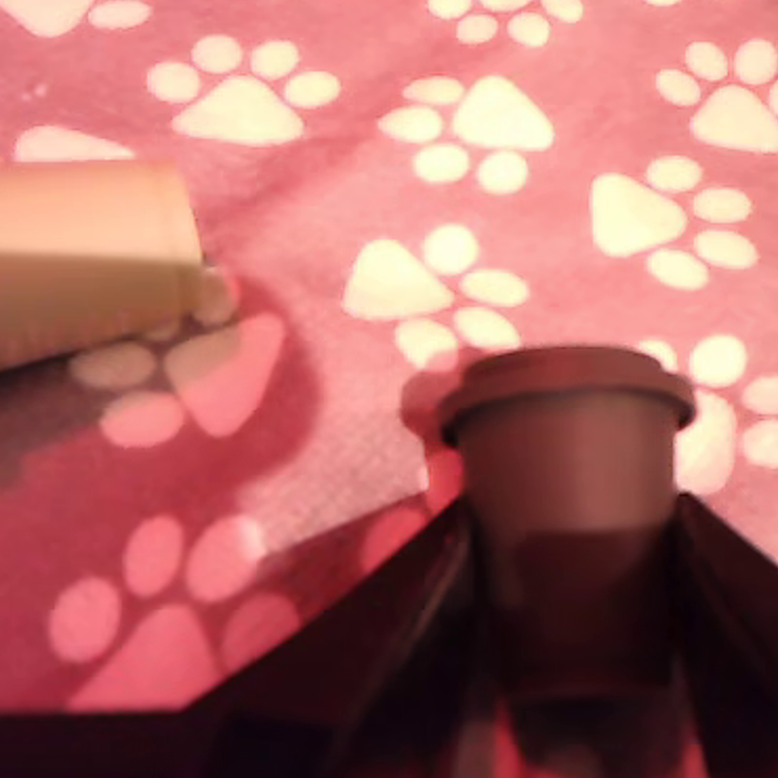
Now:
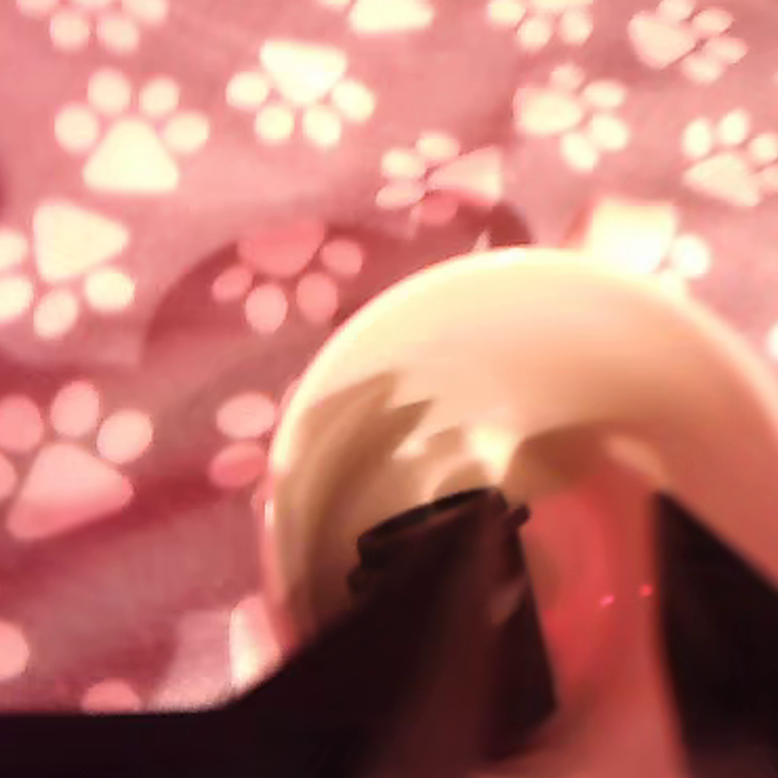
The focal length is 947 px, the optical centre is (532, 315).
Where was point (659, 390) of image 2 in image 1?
out of view
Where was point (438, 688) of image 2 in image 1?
on the gripper
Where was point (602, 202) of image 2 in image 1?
out of view
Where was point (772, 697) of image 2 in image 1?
on the gripper
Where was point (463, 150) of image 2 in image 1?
out of view
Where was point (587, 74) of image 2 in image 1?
out of view
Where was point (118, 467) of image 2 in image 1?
out of view
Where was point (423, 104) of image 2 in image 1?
out of view
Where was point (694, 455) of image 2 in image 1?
out of view
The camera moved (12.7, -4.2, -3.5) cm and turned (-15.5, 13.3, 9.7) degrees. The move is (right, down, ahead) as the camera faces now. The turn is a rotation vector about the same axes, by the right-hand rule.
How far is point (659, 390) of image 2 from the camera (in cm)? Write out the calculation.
Same point in image 1: out of view, so can't triangulate
Depth ≈ 16.7 cm
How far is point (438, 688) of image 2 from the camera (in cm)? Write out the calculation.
Same point in image 1: it moves with the camera, so can't triangulate
Depth ≈ 9.0 cm
